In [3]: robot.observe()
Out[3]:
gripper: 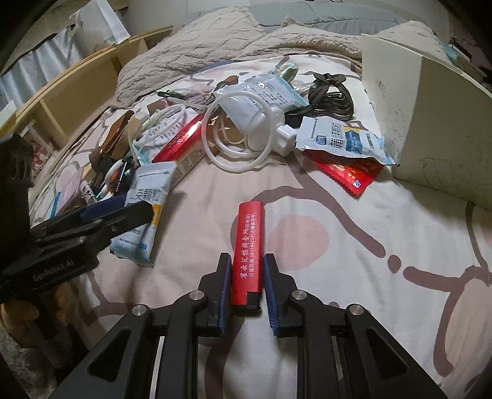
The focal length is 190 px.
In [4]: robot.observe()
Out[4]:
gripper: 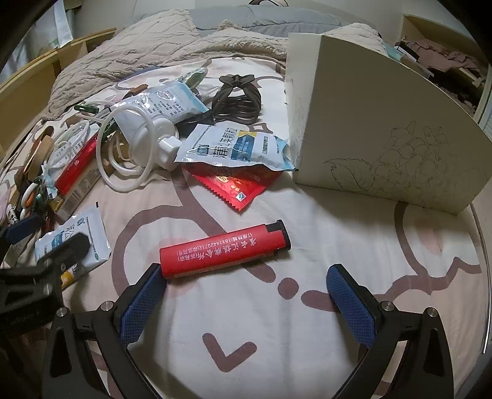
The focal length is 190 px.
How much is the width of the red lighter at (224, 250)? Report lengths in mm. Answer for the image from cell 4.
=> 19
